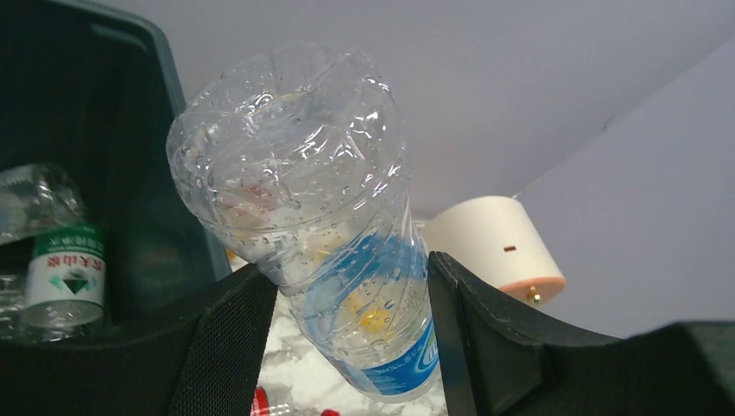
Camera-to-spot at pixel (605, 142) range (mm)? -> 819
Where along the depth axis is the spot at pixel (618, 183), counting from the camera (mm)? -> 791
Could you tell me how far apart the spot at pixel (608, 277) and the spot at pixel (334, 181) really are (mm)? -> 867
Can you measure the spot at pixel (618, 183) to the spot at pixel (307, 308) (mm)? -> 865
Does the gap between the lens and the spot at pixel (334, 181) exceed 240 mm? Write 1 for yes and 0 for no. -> 0
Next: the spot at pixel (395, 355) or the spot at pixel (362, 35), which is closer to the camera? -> spot at pixel (395, 355)
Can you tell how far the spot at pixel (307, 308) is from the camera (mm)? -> 127
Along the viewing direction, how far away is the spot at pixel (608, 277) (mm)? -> 789
